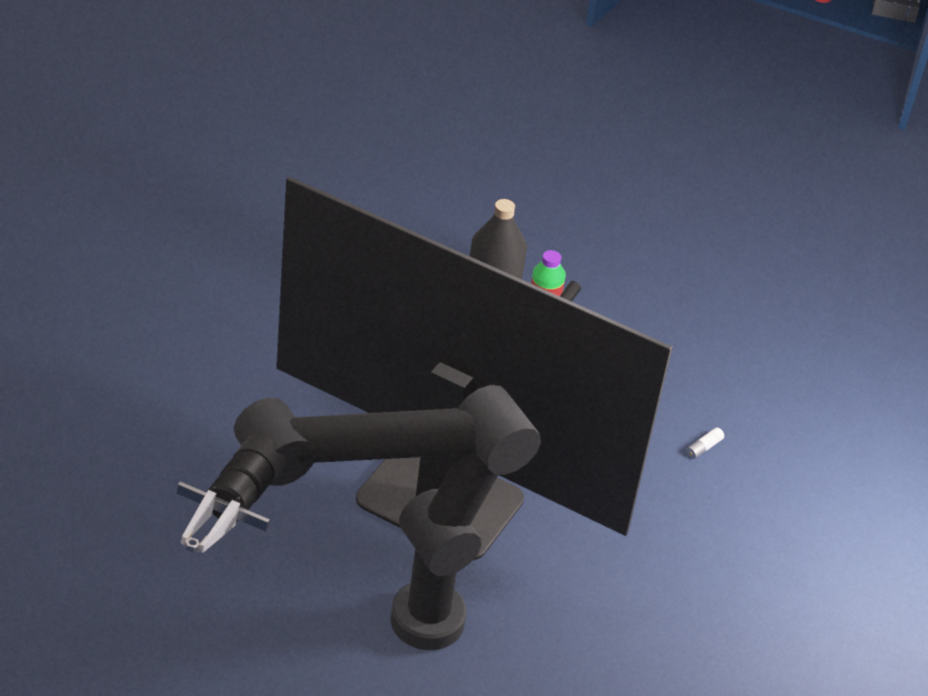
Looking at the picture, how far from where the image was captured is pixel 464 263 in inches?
106.04

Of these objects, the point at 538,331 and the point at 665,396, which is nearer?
the point at 538,331

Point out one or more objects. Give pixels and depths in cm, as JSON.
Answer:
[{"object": "battery", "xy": [705, 443], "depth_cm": 313.5}]

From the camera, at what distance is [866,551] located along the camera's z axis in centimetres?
302.8

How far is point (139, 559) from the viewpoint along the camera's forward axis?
2871 millimetres

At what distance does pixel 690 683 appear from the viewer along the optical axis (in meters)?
2.808

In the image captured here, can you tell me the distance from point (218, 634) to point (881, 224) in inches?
60.00

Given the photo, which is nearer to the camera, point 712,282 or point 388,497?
point 388,497

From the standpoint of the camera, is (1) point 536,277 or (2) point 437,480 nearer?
(2) point 437,480

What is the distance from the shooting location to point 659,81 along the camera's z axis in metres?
3.883

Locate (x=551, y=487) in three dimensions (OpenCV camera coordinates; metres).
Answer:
(0.127, 0.202, 2.867)

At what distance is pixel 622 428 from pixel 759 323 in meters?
0.740

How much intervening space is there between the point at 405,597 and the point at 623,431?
400mm

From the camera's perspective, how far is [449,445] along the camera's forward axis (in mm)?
2600

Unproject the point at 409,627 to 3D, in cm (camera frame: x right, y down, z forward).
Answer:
(-7.7, 39.4, 278.5)

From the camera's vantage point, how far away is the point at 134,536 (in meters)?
2.902

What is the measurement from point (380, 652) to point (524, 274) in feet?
2.852

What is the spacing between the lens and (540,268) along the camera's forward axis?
328.5cm
